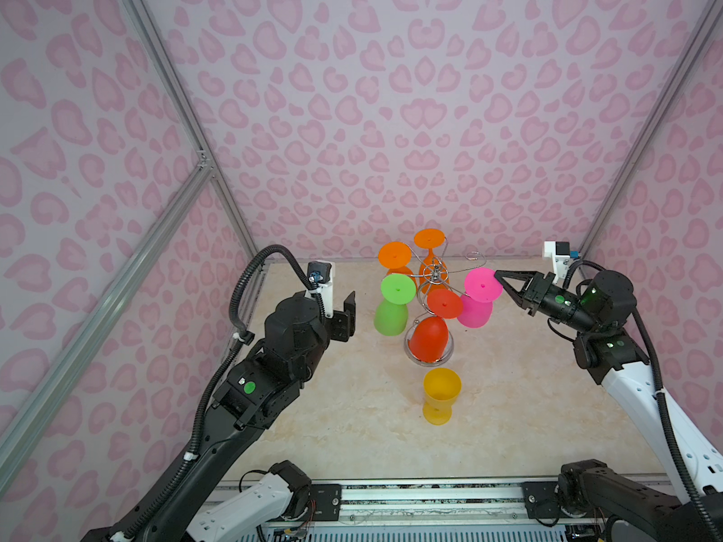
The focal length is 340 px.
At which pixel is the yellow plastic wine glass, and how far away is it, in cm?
(443, 385), 76.8 cm
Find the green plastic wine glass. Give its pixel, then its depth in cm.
(397, 290), 71.2 cm
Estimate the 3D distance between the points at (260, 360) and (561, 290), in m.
0.52
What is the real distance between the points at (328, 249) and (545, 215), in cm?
76.0
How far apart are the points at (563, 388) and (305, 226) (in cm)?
93.7
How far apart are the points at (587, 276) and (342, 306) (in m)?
0.90
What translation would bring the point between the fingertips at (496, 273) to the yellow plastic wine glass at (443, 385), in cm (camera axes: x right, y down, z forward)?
-9.5, 25.0, 9.5
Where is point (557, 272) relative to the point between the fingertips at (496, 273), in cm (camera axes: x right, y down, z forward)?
9.7, 0.0, -5.4
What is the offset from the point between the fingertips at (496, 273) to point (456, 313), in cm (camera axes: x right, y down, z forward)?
-8.1, 7.7, -1.1
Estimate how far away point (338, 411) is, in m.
0.89
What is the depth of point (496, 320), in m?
1.07
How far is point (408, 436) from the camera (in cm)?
84.4
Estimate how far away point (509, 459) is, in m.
0.81
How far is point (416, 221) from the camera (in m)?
1.14
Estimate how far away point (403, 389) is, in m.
0.92
